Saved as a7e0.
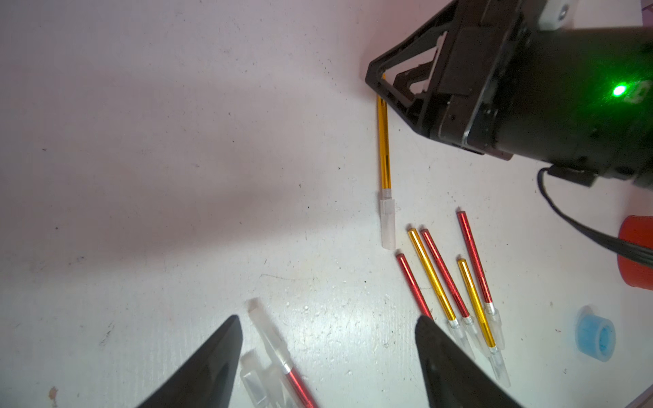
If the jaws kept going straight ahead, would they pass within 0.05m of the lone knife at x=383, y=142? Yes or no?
no
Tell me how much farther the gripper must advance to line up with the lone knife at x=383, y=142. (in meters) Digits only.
0.141
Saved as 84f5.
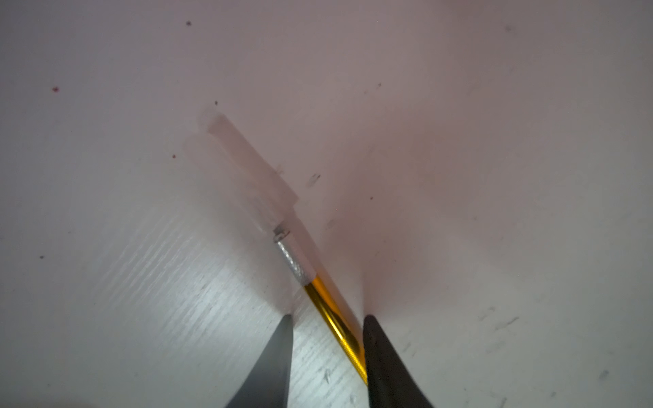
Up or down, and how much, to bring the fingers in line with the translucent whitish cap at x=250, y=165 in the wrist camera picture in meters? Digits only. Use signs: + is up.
0.060
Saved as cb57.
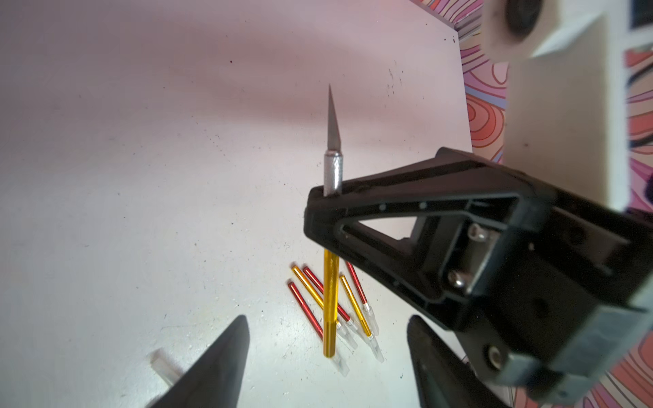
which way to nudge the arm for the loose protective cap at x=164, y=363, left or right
left
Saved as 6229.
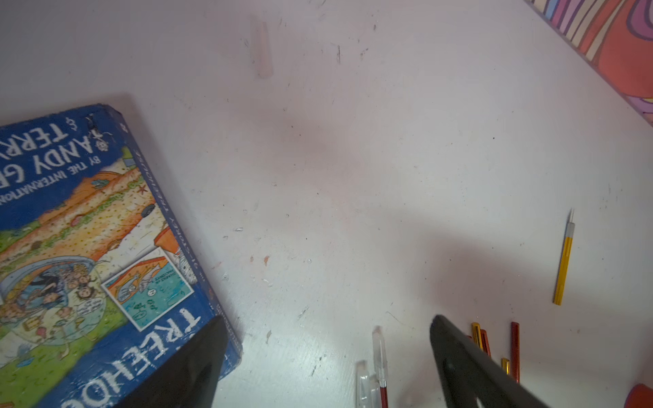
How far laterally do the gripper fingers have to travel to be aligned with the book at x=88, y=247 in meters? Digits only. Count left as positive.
0.148
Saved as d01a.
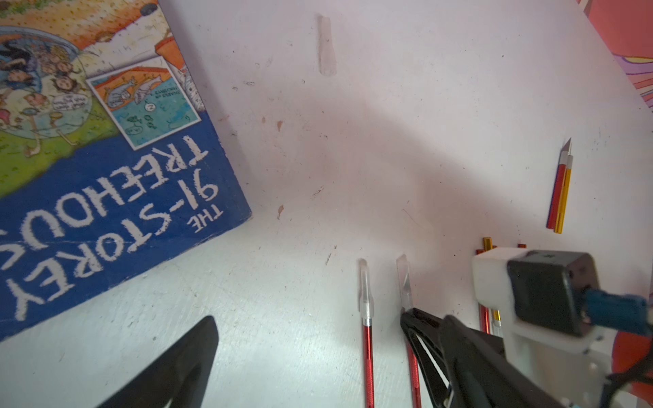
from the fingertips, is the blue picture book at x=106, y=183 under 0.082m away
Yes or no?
no
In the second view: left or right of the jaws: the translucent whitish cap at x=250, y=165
left
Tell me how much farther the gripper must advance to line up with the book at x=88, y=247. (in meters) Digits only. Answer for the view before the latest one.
0.052
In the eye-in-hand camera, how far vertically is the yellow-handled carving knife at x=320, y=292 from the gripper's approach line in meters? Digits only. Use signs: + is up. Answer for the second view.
0.012
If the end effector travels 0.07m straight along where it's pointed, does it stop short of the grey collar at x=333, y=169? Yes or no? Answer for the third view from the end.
no
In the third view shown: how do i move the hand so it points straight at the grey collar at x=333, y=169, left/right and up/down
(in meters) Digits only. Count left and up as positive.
[-0.002, 0.055]
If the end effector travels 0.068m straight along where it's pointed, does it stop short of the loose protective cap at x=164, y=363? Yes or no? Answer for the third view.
no
